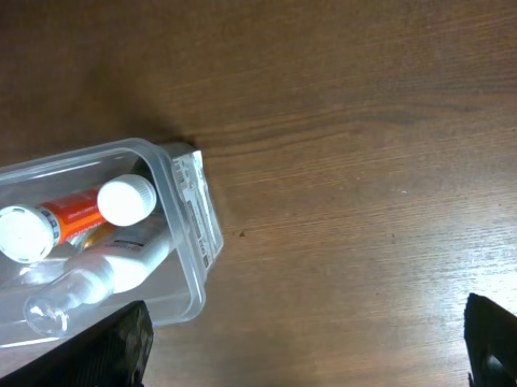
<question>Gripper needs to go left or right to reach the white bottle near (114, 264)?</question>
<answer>I'm going with left.</answer>
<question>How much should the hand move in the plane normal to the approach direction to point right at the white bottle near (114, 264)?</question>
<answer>Go 4.9 in to the left and 2.9 in down.</answer>
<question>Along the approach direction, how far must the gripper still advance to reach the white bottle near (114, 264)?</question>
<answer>About 4.9 in.</answer>
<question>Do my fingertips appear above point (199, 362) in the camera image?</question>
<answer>Yes.</answer>
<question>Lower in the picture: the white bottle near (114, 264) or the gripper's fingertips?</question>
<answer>The gripper's fingertips are lower in the picture.</answer>
